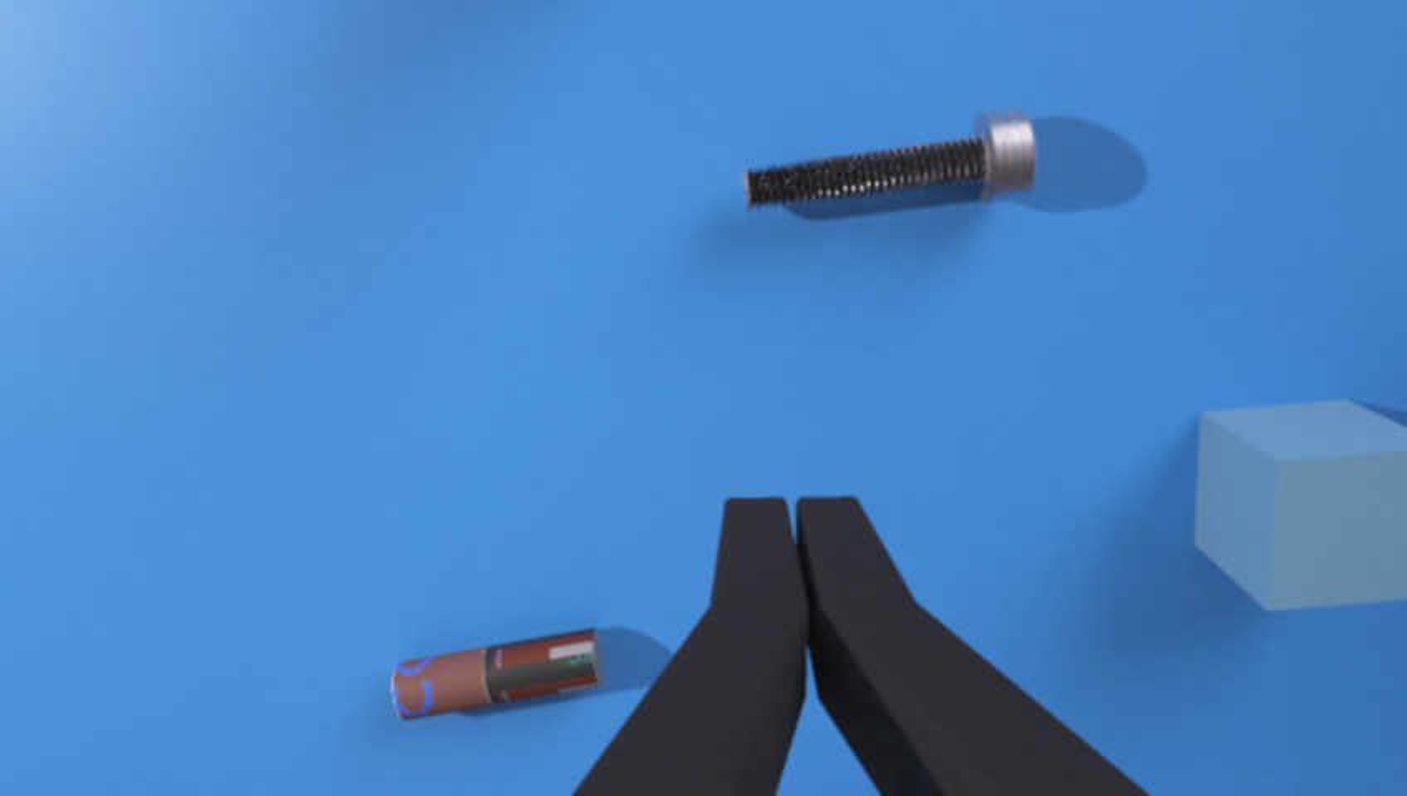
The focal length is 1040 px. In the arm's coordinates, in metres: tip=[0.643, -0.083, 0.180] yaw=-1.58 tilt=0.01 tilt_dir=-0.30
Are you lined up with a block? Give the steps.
Block: at (1304, 503)
Going straight down, the gripper lands at: (744, 321)
Gap right in the picture ≈ 0.115 m
Gap up in the picture ≈ -0.033 m
Picture right, in the arm's axes = (cos(yaw), sin(yaw)) = (cos(-1.58), sin(-1.58)) = (-0.009, -1.000)
Picture up, in the arm's axes = (-sin(yaw), cos(yaw)) = (1.000, -0.009)
Move = gap right * picture right + gap up * picture up = 0.115 * (-0.009, -1.000) + (-0.033) * (1.000, -0.009) = (-0.034, -0.115) m
Goal = tip + move = (0.643, -0.083) + (-0.034, -0.115) = (0.609, -0.198) m
Length of the move = sqrt((-0.034)^2 + (-0.115)^2) = 0.120 m
Lined up (within 0.02 m)? 0.120 >= 0.02, so no
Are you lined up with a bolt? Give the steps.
Bolt: at (978, 160)
Going straight down, the gripper lands at: (744, 321)
Gap right in the picture ≈ 0.048 m
Gap up in the picture ≈ 0.036 m
Picture right, in the arm's axes = (cos(yaw), sin(yaw)) = (cos(-1.58), sin(-1.58)) = (-0.009, -1.000)
Picture up, in the arm's axes = (-sin(yaw), cos(yaw)) = (1.000, -0.009)
Move = gap right * picture right + gap up * picture up = 0.048 * (-0.009, -1.000) + 0.036 * (1.000, -0.009) = (0.036, -0.048) m
Goal = tip + move = (0.643, -0.083) + (0.036, -0.048) = (0.679, -0.131) m
Length of the move = sqrt(0.036^2 + (-0.048)^2) = 0.060 m
Lined up (within 0.02 m)? 0.060 >= 0.02, so no
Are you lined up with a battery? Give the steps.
Battery: at (500, 674)
Going straight down, the gripper lands at: (744, 321)
Gap right in the picture ≈ -0.059 m
Gap up in the picture ≈ -0.084 m
Picture right, in the arm's axes = (cos(yaw), sin(yaw)) = (cos(-1.58), sin(-1.58)) = (-0.009, -1.000)
Picture up, in the arm's axes = (-sin(yaw), cos(yaw)) = (1.000, -0.009)
Move = gap right * picture right + gap up * picture up = -0.059 * (-0.009, -1.000) + (-0.084) * (1.000, -0.009) = (-0.083, 0.060) m
Goal = tip + move = (0.643, -0.083) + (-0.083, 0.060) = (0.560, -0.023) m
Length of the move = sqrt((-0.083)^2 + 0.060^2) = 0.102 m
Lined up (within 0.02 m)? 0.102 >= 0.02, so no
